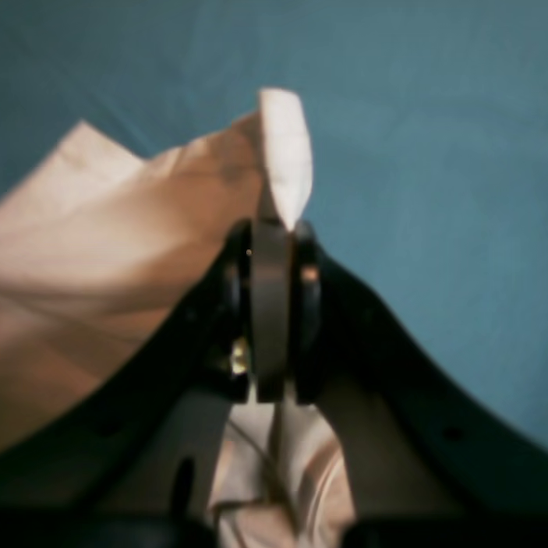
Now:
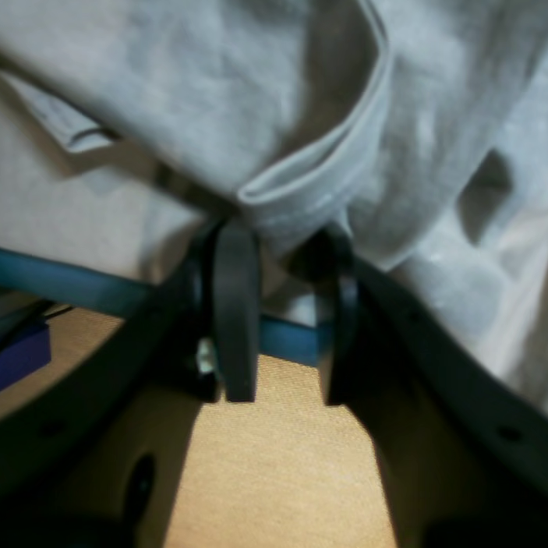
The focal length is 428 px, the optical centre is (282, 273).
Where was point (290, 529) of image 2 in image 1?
out of view
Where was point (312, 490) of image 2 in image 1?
out of view
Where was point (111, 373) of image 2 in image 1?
on the gripper
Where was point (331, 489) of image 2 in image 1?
out of view
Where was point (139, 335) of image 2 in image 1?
on the gripper
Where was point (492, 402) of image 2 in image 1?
on the gripper
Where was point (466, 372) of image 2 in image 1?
on the gripper
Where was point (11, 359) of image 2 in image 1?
out of view
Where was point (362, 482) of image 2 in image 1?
out of view
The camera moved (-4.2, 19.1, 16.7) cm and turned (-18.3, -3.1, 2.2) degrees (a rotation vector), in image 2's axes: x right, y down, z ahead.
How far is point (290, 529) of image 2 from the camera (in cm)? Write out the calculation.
Same point in image 1: out of view, so can't triangulate
Depth by eye ≈ 110.4 cm
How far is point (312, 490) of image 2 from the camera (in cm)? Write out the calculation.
Same point in image 1: out of view, so can't triangulate
Depth by eye ≈ 105.6 cm
